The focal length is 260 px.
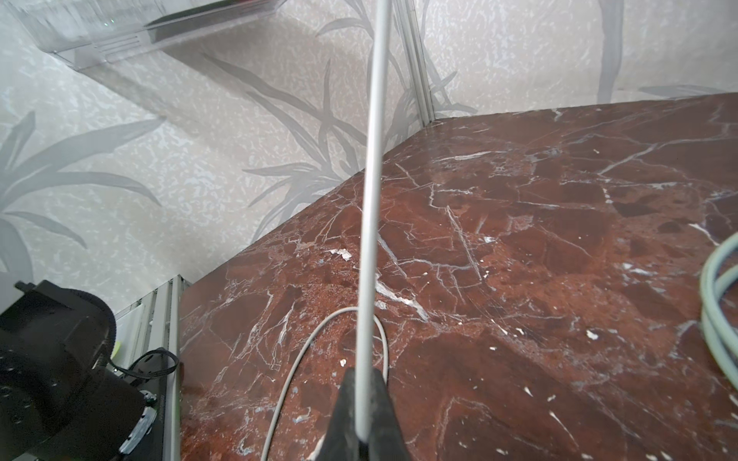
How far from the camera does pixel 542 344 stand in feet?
0.615

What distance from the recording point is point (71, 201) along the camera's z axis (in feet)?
1.390

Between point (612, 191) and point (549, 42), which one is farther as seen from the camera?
point (549, 42)

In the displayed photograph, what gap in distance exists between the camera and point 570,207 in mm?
280

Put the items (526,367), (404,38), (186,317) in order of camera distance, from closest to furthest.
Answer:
(526,367), (186,317), (404,38)

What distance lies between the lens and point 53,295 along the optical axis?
0.213 m

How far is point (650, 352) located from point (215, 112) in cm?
63.6

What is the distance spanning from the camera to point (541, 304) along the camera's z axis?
0.210 metres

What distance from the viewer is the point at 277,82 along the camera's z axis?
0.544m

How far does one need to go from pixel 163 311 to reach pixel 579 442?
53.3cm

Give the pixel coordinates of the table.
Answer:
(454,365)

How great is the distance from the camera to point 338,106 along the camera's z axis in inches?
24.65

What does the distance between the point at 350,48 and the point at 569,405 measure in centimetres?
69.0

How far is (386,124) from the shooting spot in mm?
712

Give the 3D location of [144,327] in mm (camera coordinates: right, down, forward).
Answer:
(-342, 142, 414)

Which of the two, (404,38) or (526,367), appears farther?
(404,38)

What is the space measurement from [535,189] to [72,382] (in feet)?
1.594

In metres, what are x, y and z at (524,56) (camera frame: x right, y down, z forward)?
(0.328, -0.326, 0.514)
